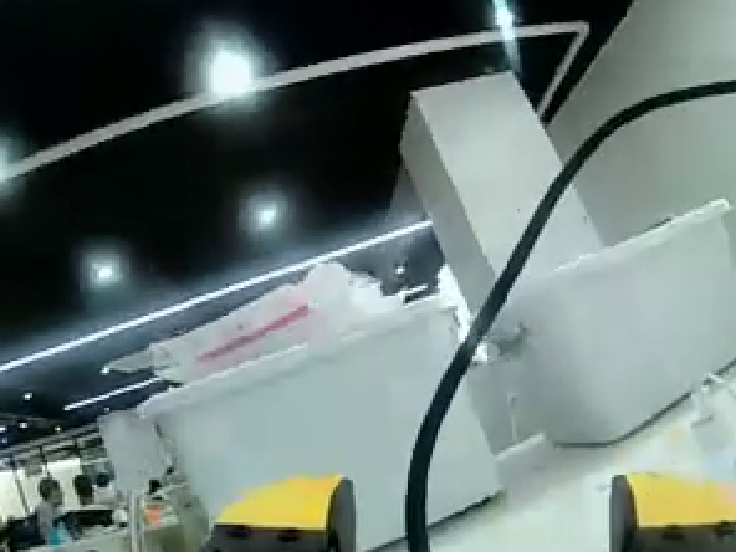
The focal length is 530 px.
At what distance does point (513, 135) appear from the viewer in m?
3.092

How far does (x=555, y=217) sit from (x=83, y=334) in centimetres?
495.9

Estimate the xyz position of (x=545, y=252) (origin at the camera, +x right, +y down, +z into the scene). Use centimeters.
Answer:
(100.7, -12.9, 286.0)

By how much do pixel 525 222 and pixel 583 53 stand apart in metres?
1.667

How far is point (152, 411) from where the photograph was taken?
60.5 centimetres

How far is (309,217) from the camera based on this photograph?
4908mm

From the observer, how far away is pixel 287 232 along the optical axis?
197.90 inches

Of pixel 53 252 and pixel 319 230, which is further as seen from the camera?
pixel 319 230

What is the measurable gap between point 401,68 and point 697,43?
1.931 meters

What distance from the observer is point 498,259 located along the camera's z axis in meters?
2.851

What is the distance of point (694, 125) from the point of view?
8.825 ft

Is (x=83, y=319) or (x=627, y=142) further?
(x=83, y=319)

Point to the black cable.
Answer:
[493,292]

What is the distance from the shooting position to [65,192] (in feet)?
10.781

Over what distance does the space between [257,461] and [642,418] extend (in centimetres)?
50.5

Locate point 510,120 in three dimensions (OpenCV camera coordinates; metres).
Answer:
(0.889, -0.985, 3.127)

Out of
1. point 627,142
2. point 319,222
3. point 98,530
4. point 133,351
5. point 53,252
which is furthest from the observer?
point 133,351

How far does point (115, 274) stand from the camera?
4532 millimetres
